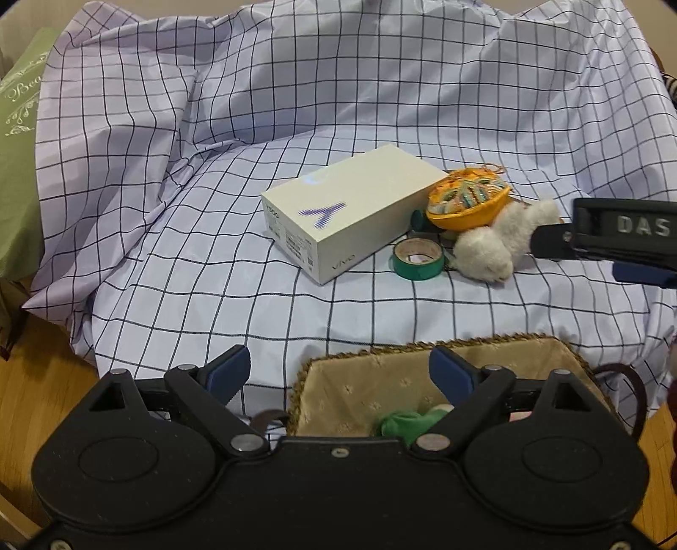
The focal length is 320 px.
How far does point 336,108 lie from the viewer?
1.529 ft

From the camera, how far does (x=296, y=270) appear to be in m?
0.282

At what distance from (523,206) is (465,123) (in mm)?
289

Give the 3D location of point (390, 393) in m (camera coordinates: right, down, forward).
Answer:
(0.039, 0.092, 0.236)

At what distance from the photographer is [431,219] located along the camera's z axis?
26.4 centimetres

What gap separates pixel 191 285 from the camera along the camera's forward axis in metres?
0.278

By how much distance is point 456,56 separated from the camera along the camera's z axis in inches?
15.32

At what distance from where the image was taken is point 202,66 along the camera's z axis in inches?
16.30

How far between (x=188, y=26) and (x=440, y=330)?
1.833ft

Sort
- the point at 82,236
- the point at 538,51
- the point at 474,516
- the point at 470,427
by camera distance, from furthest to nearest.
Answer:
the point at 538,51 → the point at 82,236 → the point at 470,427 → the point at 474,516

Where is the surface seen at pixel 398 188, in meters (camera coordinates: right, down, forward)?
(0.053, -0.083, 0.289)

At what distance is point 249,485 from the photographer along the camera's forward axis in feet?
0.154

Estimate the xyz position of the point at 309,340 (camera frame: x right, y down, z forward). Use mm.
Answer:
(-25, 49, 238)

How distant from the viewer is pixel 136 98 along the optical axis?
32.0 centimetres

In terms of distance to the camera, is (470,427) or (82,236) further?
(82,236)

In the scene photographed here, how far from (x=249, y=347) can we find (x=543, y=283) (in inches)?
10.69

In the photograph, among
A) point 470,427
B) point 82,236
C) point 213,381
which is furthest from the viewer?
point 82,236

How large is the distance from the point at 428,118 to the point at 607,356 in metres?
0.425

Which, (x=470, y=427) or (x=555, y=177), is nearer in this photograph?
(x=470, y=427)

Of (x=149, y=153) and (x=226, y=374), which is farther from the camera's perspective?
(x=149, y=153)

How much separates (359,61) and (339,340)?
0.426 m

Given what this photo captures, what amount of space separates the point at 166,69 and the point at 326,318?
0.465m

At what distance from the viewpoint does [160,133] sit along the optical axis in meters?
0.340
